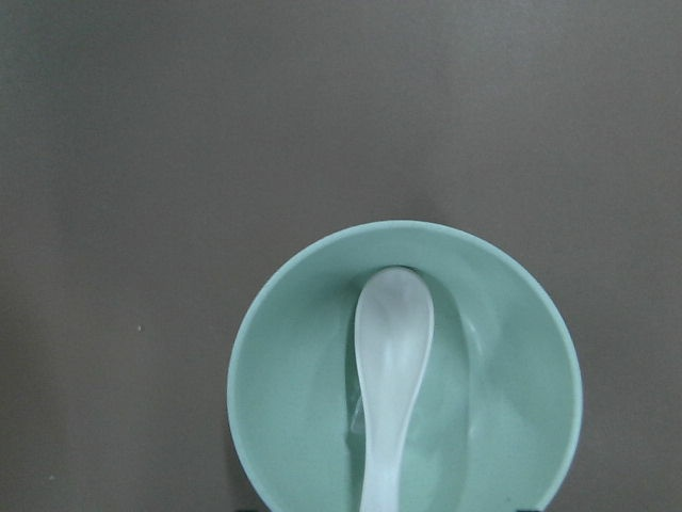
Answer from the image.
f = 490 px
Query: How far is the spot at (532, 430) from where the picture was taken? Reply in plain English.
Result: 0.193 m from the camera.
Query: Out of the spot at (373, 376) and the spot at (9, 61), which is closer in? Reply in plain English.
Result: The spot at (373, 376), I think.
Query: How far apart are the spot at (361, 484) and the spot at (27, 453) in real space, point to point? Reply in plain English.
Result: Just about 0.176 m.
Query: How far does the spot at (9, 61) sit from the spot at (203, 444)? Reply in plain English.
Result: My estimate is 0.227 m.
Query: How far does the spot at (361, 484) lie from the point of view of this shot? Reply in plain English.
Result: Around 0.224 m.
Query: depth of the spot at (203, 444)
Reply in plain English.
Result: Depth: 0.247 m.
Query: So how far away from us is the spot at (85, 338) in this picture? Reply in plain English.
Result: That's 0.254 m.
